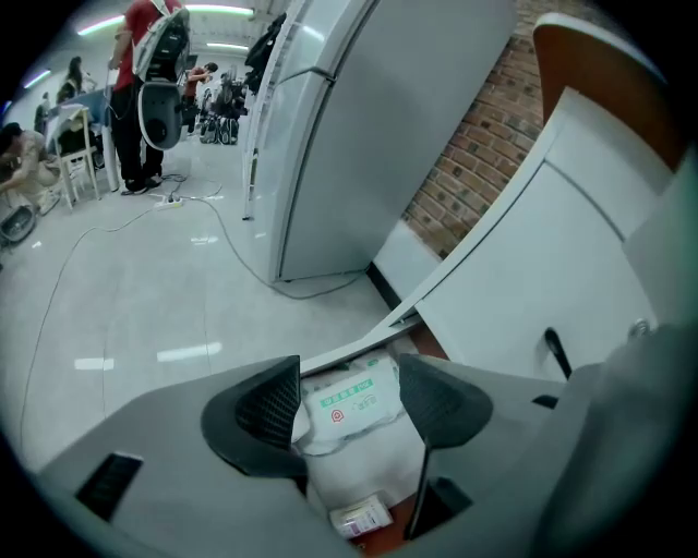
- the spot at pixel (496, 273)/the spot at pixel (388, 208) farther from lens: The spot at pixel (388, 208).
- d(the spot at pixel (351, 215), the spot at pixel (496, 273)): 20.6 inches.
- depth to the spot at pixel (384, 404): 8.0 inches.
